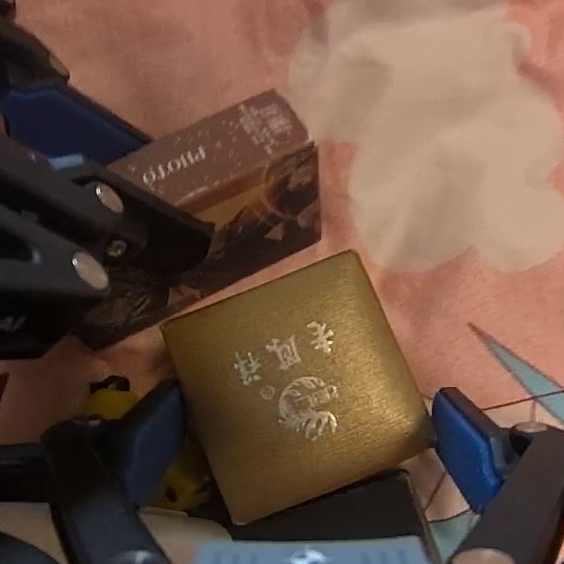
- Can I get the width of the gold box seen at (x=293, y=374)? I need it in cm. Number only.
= 5.2
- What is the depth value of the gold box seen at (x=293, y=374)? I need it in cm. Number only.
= 13.7
